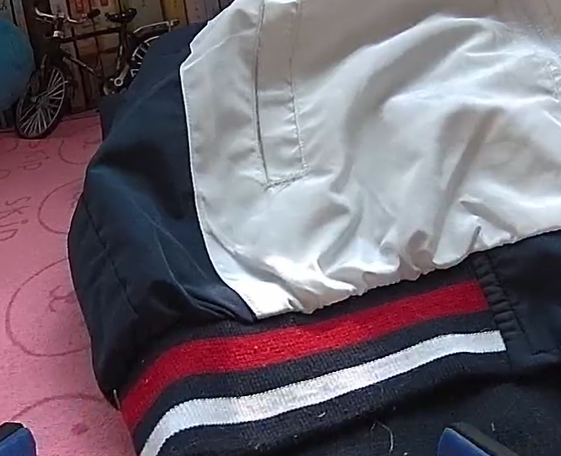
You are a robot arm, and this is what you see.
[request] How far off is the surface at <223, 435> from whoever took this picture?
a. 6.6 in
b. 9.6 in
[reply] a
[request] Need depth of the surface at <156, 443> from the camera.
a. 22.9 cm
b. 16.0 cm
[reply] b
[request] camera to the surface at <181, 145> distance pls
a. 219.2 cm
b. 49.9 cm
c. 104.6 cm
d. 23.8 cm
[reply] d
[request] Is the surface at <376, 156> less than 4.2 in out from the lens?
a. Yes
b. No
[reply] b
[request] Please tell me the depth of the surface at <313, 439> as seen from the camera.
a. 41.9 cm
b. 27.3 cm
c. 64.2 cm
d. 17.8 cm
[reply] d
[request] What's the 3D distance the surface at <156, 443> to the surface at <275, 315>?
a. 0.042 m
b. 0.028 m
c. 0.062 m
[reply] c
